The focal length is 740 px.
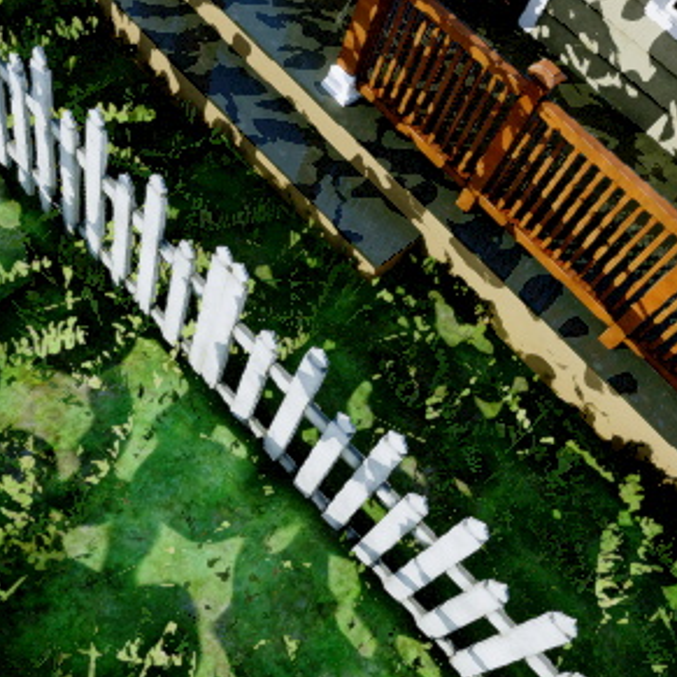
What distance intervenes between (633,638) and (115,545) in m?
2.42

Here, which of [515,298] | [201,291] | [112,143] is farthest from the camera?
[112,143]

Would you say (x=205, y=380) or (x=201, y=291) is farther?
(x=205, y=380)

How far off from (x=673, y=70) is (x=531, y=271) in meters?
1.88

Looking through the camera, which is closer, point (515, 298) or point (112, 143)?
point (515, 298)

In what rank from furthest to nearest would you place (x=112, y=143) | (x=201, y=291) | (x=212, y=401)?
(x=112, y=143) > (x=212, y=401) > (x=201, y=291)

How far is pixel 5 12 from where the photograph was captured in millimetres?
4532

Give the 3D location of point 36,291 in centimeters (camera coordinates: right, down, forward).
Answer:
(-143, -27, 383)

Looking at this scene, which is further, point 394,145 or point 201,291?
point 394,145

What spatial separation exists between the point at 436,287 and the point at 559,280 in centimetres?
71

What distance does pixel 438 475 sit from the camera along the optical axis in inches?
152

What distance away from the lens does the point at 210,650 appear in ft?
11.1

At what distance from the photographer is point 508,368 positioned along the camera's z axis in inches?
167

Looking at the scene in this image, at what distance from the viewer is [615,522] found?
13.0 ft

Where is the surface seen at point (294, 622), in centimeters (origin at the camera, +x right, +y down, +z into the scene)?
(-15, 114, 344)

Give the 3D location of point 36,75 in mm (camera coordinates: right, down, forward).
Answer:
(-1306, -1170, 3294)

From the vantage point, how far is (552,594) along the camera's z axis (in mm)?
3728

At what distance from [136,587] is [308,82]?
276 centimetres

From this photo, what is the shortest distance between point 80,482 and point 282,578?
946 millimetres

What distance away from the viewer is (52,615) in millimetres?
3383

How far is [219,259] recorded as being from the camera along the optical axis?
3.00 m

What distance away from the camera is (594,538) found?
12.8ft

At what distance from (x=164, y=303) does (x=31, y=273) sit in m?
0.69
